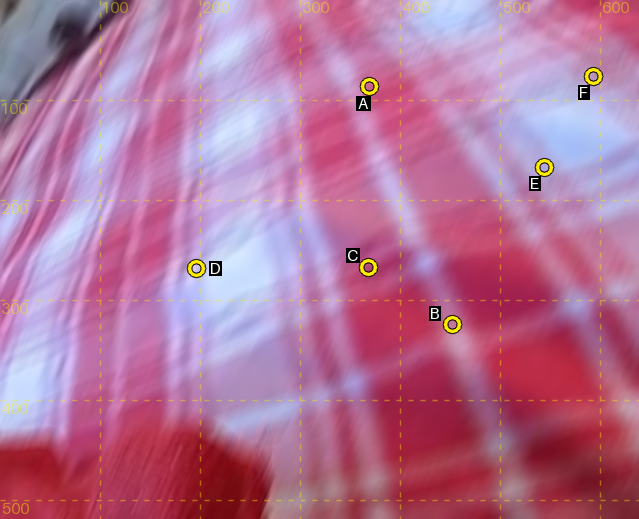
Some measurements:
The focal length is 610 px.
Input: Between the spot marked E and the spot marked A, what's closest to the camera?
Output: The spot marked E.
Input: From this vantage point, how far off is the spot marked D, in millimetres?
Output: 307 mm.
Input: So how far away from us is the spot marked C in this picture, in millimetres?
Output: 236 mm.
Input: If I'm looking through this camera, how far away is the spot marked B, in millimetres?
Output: 197 mm.
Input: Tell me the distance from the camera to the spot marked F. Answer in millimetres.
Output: 242 mm.
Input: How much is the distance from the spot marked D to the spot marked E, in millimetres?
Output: 176 mm.
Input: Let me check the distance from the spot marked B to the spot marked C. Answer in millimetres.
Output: 49 mm.
